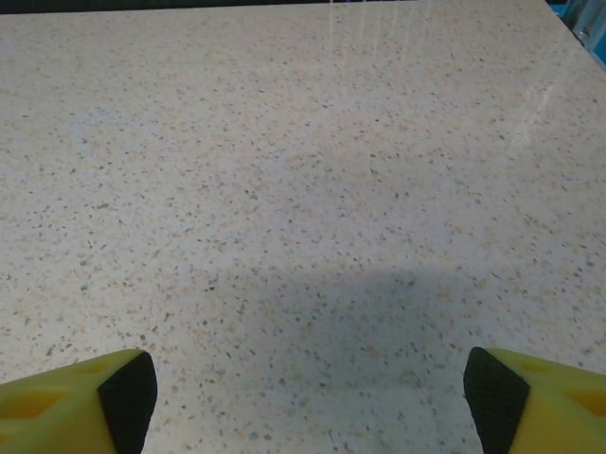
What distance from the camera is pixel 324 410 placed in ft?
0.560

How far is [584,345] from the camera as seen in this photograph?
0.184m

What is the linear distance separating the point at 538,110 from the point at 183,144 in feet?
0.917

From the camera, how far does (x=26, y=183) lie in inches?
10.28

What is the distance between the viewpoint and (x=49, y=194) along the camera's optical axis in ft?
0.835

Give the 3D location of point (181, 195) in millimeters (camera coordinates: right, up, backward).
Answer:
(-83, 24, -250)

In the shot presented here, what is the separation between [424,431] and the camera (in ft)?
0.540

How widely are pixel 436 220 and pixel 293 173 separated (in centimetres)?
10.1

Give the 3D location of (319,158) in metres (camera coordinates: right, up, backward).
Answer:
(0.011, 0.052, -0.266)

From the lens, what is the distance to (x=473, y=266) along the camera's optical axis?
0.696 ft

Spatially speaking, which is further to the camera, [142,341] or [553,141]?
[553,141]

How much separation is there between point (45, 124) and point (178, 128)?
4.44 inches

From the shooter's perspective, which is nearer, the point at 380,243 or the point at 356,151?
the point at 380,243

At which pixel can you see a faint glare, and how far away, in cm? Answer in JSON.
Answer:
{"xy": [549, 96], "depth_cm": 30.2}

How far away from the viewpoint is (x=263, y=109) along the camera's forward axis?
30.2cm

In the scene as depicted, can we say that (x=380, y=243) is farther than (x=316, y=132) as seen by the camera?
No

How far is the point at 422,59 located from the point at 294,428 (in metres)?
0.322

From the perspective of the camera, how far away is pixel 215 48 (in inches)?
14.17
